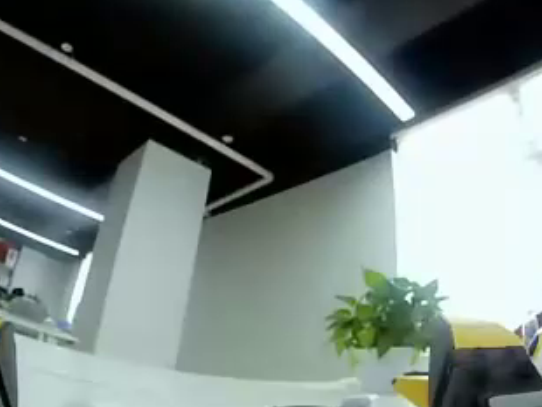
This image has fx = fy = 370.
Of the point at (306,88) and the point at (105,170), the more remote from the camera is the point at (105,170).
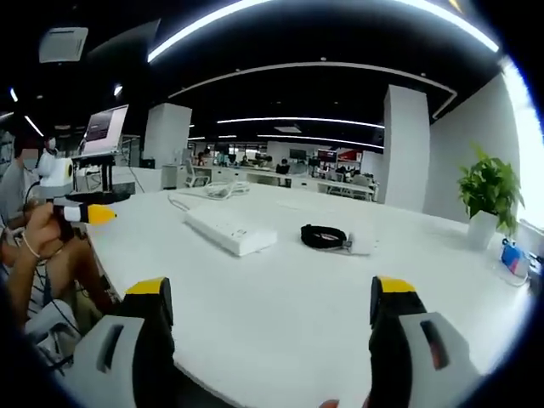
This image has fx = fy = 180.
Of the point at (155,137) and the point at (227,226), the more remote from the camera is the point at (155,137).
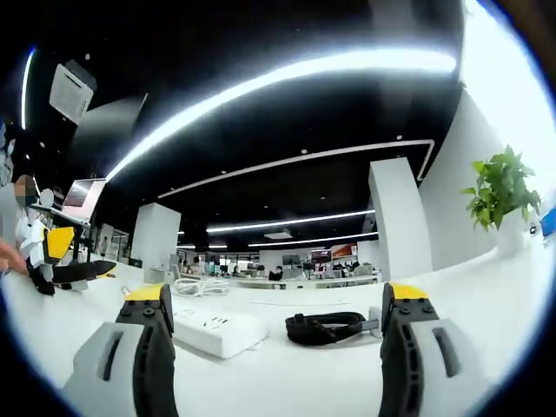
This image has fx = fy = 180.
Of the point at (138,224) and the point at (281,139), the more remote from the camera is the point at (138,224).
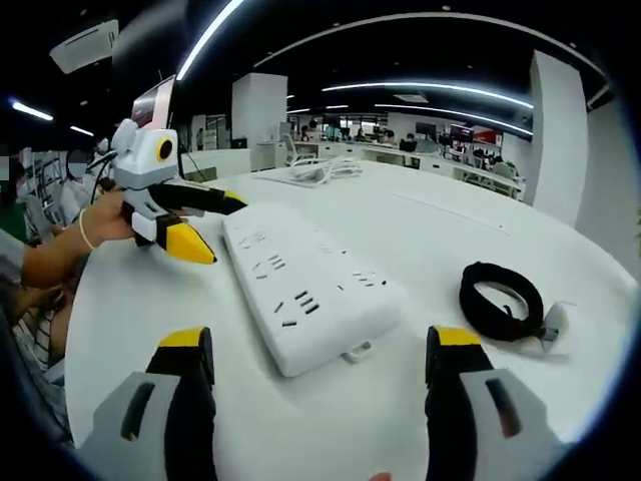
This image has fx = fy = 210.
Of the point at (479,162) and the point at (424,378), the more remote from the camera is the point at (479,162).
